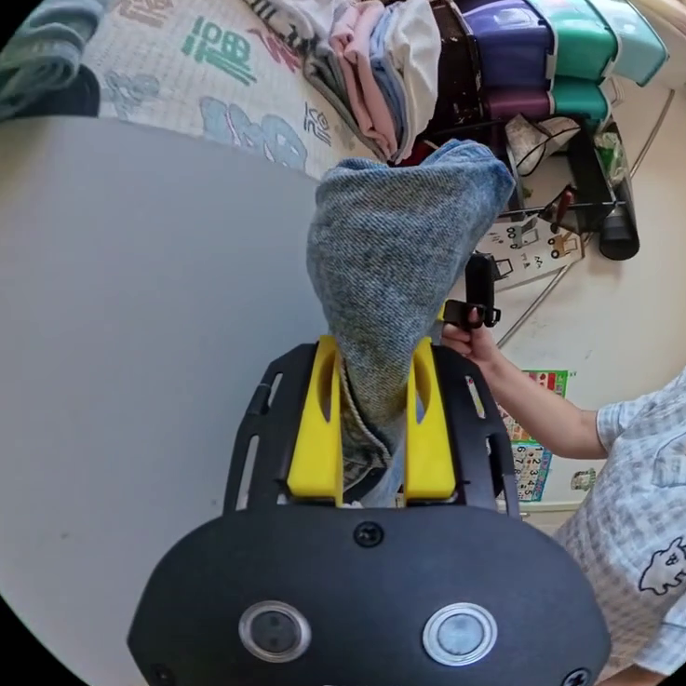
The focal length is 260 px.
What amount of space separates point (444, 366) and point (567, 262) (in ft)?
5.36

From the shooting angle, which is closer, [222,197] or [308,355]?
[308,355]

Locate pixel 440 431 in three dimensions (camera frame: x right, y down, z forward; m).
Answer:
(0.029, 0.028, 0.074)

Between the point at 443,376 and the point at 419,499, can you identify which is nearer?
the point at 419,499

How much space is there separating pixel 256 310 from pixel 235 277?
0.04 metres

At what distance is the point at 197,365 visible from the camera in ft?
0.65

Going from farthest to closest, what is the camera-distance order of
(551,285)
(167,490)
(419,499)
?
1. (551,285)
2. (167,490)
3. (419,499)

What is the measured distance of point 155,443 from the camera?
0.16 m

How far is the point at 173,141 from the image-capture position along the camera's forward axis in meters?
0.16

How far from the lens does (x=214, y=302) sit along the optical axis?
214mm

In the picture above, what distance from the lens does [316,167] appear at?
32.7 centimetres

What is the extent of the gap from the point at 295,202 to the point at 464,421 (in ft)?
1.01

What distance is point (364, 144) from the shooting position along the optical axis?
1.552 feet

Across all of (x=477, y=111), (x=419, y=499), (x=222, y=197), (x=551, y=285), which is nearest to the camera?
(x=419, y=499)

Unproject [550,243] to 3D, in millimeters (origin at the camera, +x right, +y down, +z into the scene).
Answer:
(1113, -533, 1060)

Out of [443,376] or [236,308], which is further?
[236,308]

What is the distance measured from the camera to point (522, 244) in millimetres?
1130

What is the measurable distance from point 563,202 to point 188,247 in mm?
1204

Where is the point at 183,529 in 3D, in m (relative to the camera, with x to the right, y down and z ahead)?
(-0.137, 0.155, 0.166)

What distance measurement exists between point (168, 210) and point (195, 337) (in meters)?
0.11

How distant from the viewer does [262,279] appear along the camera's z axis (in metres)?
0.26

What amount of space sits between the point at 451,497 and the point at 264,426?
0.06m

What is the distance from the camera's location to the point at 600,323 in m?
1.05
